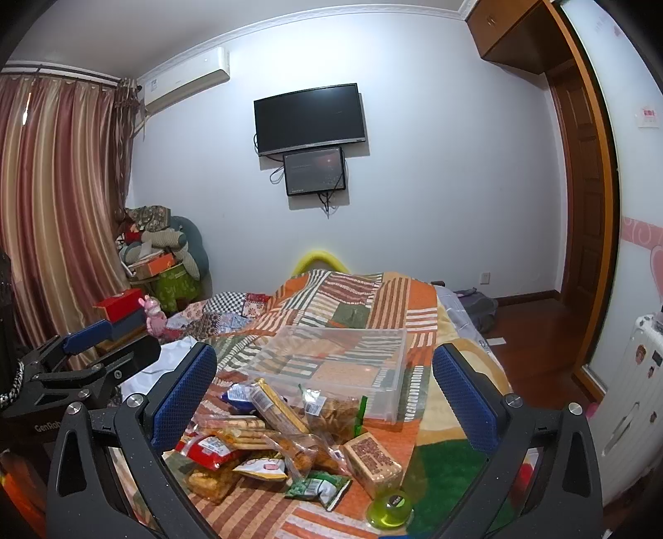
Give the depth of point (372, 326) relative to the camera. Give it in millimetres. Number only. 790
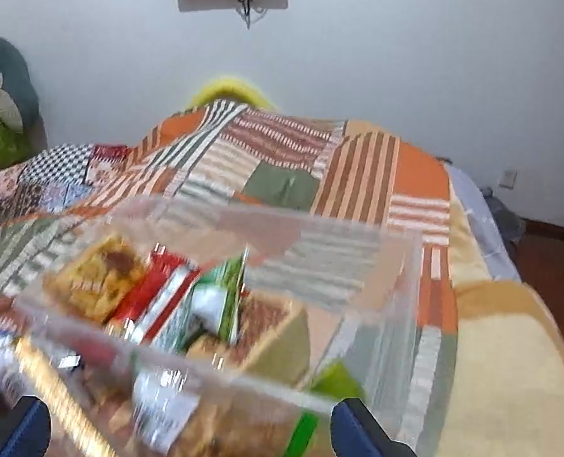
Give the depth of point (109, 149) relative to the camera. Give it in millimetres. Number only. 1013
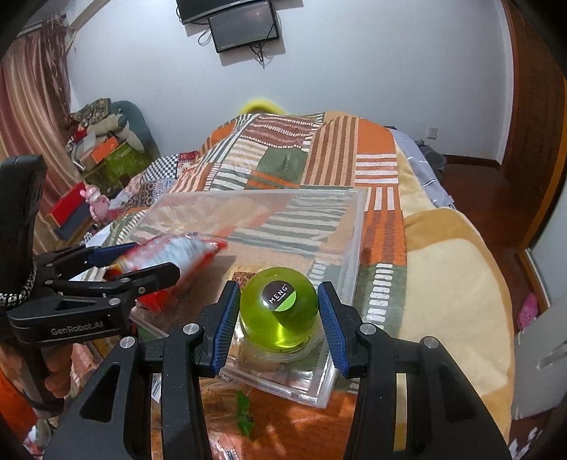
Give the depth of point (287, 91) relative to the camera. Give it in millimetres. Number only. 1193
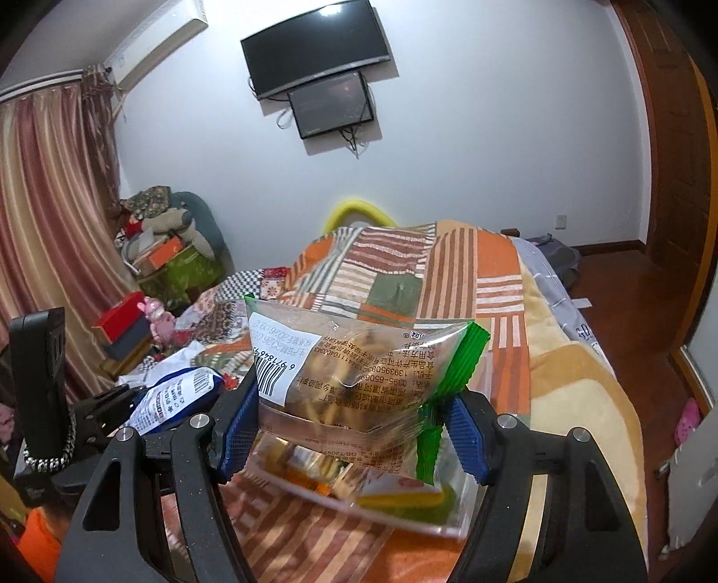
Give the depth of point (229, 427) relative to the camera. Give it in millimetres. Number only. 71
